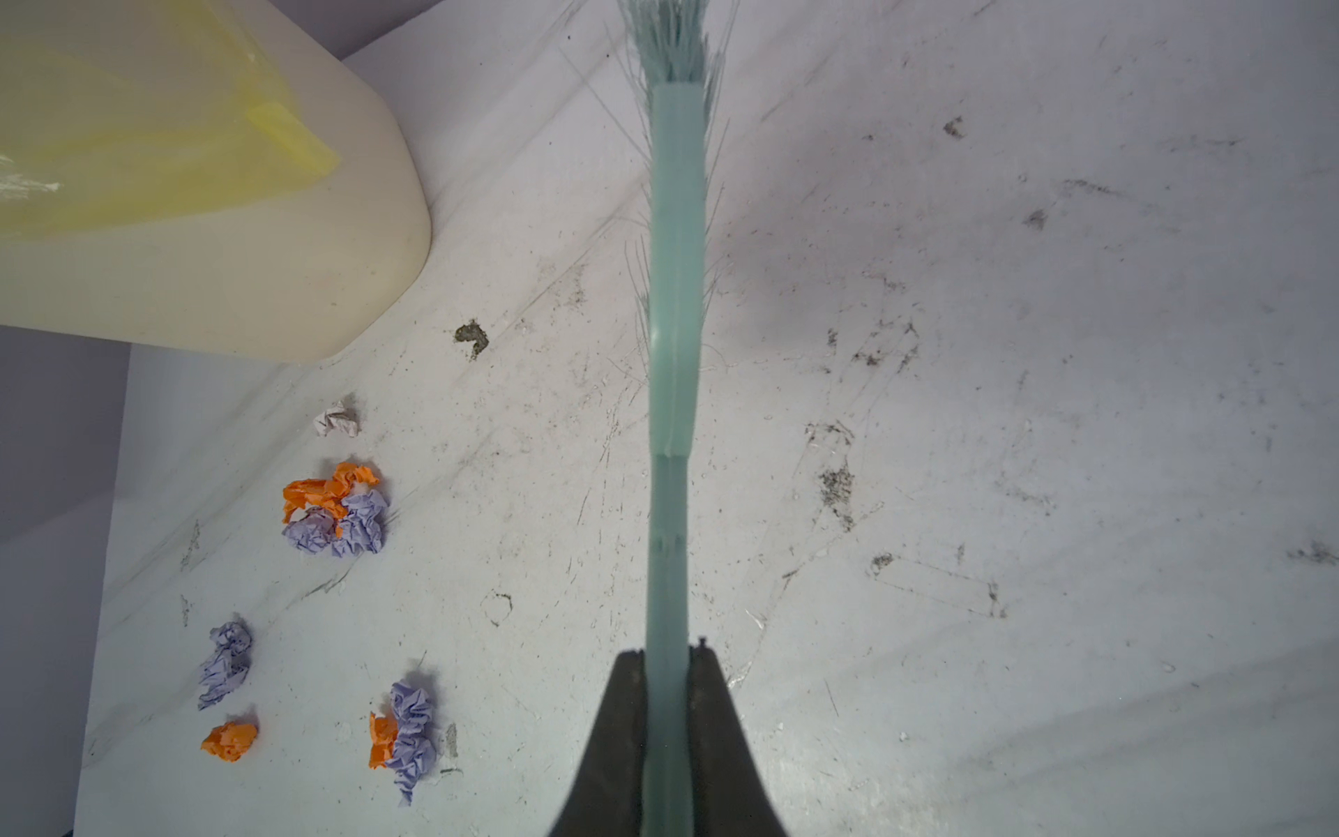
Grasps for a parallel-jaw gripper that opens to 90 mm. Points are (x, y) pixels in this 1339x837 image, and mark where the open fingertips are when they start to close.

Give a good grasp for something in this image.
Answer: [[363, 583], [370, 465]]

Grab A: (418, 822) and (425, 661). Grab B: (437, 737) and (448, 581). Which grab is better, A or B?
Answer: A

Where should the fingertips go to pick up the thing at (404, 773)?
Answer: [[387, 781], [447, 704]]

